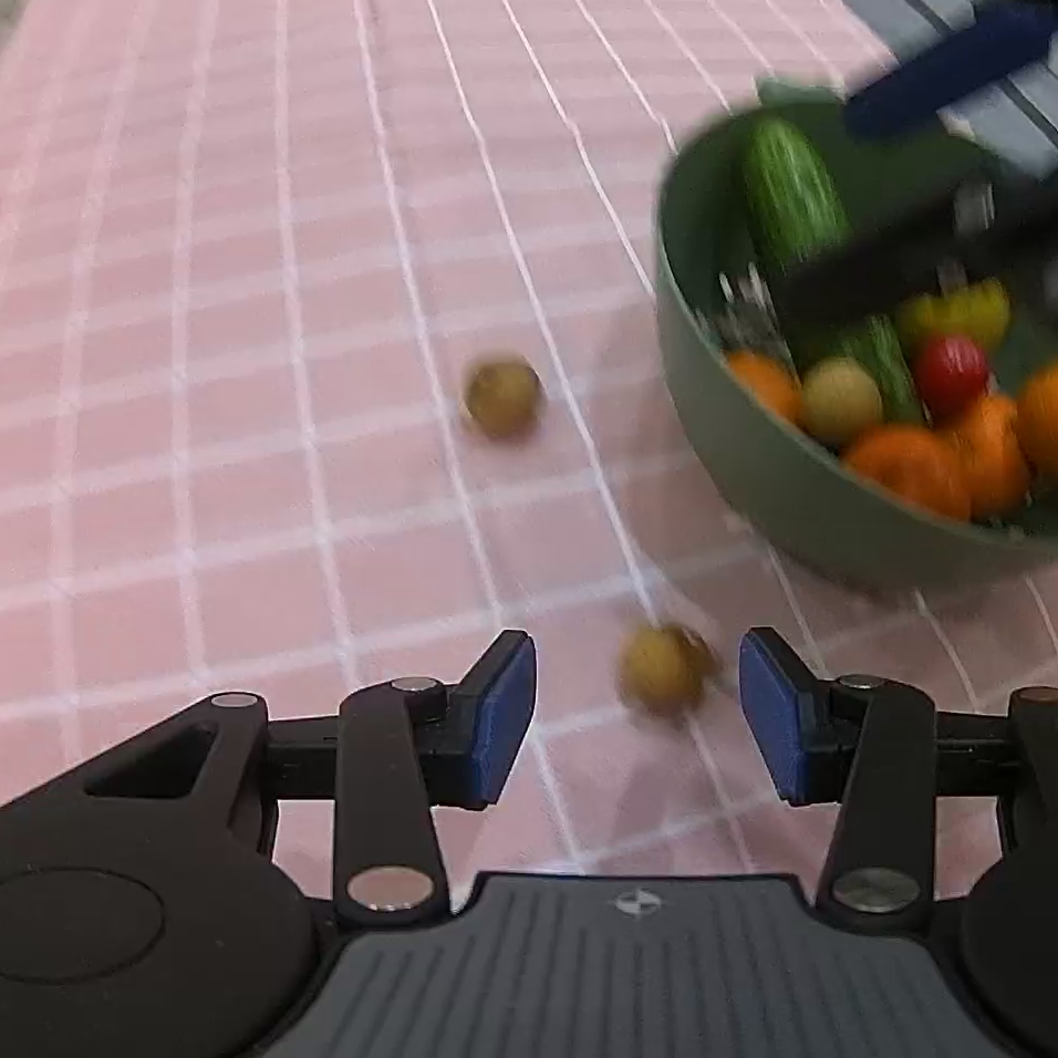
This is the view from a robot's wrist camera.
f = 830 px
When the small tan fruit at (506, 395) is spotted after the cucumber during a straight side-to-side glance across the photo, toward which side, left or right, is the glance moving?

left

After a 90-degree counterclockwise rotation of the image, is the small tan fruit at (506, 395) positioned above or below the cucumber?

below

If this photo were mirrored left to right, would the part of the green bowl at (788, 485) end up on the right half?

no

For a loop over y counting up from 0 in top-left-origin pixel coordinates, which is reached first, the cucumber or the small tan fruit at (506, 395)?

the cucumber

